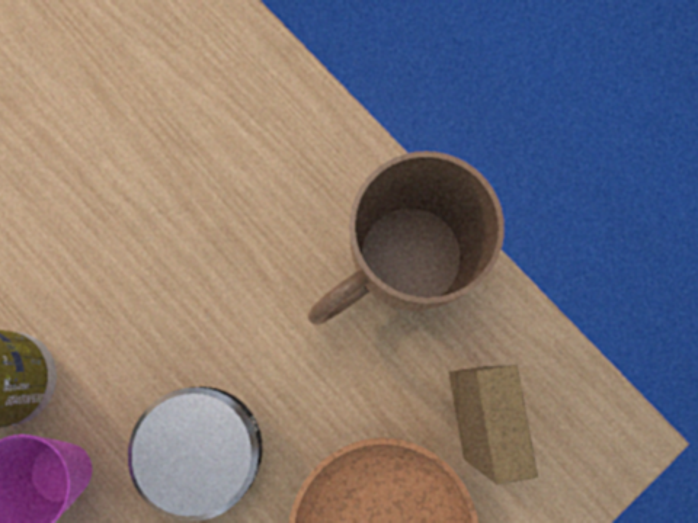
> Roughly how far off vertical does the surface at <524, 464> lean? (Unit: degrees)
around 90 degrees
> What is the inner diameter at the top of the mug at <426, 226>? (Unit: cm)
around 8 cm
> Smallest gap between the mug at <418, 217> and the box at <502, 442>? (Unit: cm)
around 4 cm
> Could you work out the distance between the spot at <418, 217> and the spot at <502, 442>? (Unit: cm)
around 19 cm
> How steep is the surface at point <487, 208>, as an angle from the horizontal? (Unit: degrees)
around 89 degrees
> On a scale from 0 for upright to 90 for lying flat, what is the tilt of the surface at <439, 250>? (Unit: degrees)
around 90 degrees
